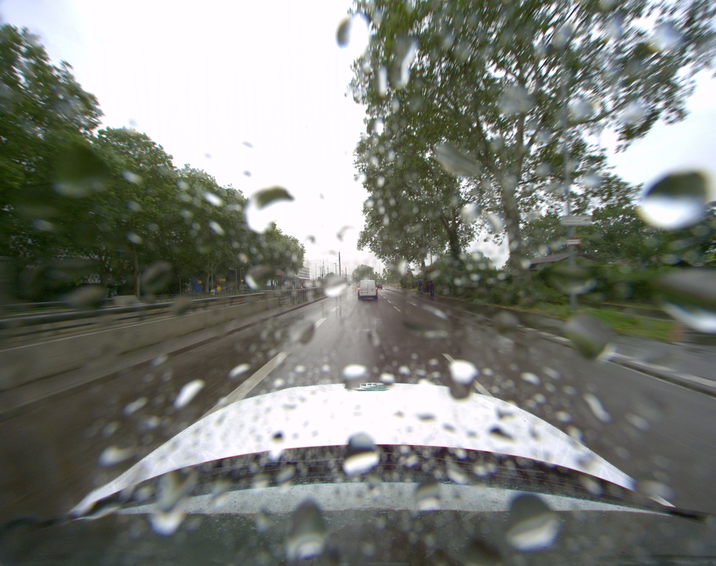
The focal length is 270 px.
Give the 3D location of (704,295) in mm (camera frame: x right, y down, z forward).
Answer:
(13711, 543, 10760)

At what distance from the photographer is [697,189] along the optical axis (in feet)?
67.1

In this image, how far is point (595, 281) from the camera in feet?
50.5

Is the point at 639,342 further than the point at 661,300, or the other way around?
the point at 661,300

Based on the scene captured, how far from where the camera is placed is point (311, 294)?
2391 cm

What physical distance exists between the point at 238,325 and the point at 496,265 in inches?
578

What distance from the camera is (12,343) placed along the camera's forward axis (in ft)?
12.3

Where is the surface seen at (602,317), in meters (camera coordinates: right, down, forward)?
(7.36, 1.09, 8.25)

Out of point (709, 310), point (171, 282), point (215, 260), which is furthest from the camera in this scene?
point (171, 282)

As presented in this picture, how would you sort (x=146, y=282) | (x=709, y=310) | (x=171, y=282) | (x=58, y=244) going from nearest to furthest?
1. (x=709, y=310)
2. (x=58, y=244)
3. (x=146, y=282)
4. (x=171, y=282)

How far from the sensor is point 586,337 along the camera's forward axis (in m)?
5.94

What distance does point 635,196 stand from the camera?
52.2ft

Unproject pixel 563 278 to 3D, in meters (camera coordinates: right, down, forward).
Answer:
(13.10, -0.15, 17.55)

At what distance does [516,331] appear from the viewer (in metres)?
7.04

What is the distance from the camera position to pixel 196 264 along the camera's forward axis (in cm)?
4801

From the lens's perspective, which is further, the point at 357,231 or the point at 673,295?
the point at 357,231

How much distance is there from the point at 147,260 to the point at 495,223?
61.7 metres

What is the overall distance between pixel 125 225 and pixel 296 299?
1169 inches

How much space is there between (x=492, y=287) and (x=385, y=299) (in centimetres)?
895

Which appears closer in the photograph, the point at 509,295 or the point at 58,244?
the point at 509,295

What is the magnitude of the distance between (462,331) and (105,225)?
3254 cm

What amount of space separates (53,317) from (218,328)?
137 inches

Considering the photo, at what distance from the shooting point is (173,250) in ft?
128
